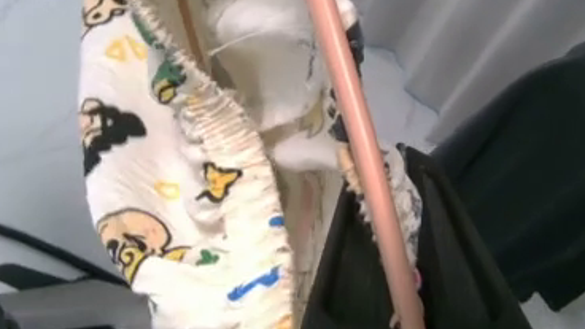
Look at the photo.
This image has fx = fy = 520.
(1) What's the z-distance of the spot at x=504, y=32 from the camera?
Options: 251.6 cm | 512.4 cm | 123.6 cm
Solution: 123.6 cm
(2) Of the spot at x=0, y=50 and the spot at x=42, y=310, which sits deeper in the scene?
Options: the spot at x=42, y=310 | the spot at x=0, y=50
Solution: the spot at x=0, y=50
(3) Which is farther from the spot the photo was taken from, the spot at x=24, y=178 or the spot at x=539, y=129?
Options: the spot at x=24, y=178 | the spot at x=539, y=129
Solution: the spot at x=24, y=178
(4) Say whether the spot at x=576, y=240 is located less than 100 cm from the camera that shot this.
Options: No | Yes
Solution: Yes
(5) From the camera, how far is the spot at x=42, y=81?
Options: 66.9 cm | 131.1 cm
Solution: 131.1 cm
